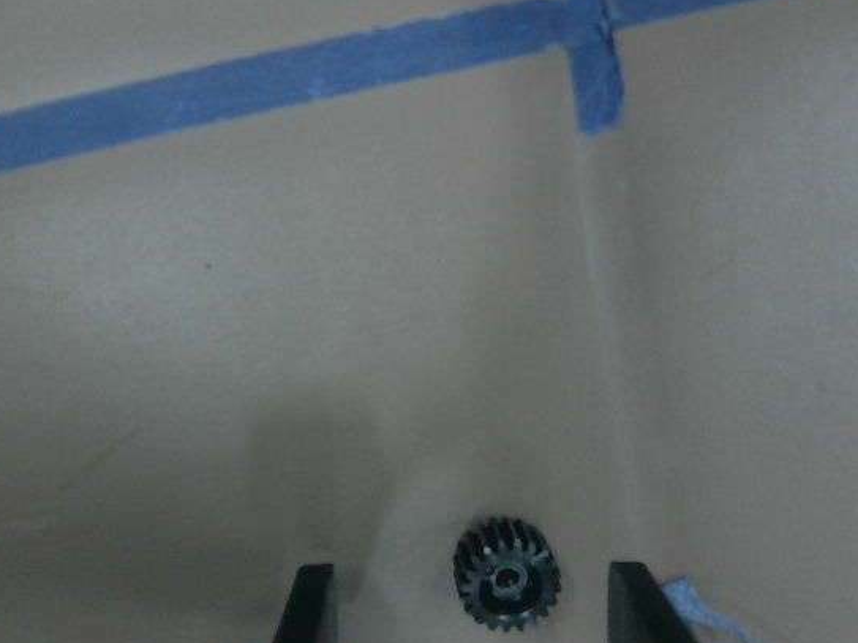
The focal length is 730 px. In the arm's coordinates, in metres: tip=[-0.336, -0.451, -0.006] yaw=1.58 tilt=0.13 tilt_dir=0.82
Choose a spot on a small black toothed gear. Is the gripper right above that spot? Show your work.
Small black toothed gear: pixel (506, 567)
Going straight down, the gripper lands at: (470, 600)
Offset right in the image ≈ 0.007 m
Offset up in the image ≈ 0.008 m
Image right, in the arm's axes = (cos(yaw), sin(yaw)) = (cos(1.58), sin(1.58)) = (-0.009, 1.000)
Image up, in the arm's axes = (-sin(yaw), cos(yaw)) = (-1.000, -0.009)
Move = offset right × image right + offset up × image up = 0.007 × (-0.009, 1.000) + 0.008 × (-1.000, -0.009) = (-0.008, 0.007) m
Target = tip + move = (-0.336, -0.451) + (-0.008, 0.007) = (-0.344, -0.444) m
Length of the move = √((-0.008)² + 0.007²) = 0.011 m
Lined up (within 0.02 m)? 0.011 < 0.02, so yes
